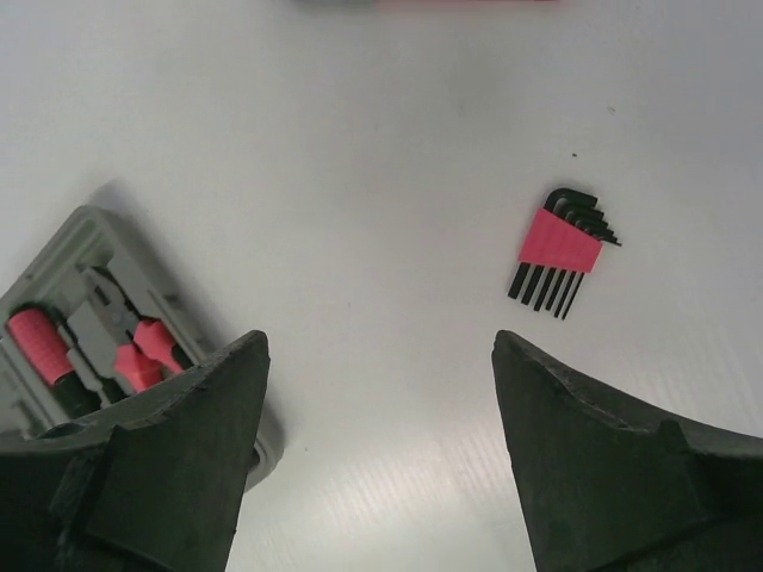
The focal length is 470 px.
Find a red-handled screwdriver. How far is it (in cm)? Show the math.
Position in the image: (32, 330)
Edges: (38, 372), (66, 354)
Size in the image = √((66 − 38)² + (372 − 354)²) = 33 px
Physical size ≈ 2.0 cm
Depth = focal length × physical size / size in the image = 470 × 2.0 / 33 = 28.5 cm
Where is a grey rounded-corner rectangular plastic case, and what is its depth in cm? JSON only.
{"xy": [97, 238], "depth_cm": 29.1}
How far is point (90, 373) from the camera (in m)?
0.30
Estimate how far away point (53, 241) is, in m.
0.29
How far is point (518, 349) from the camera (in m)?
0.12
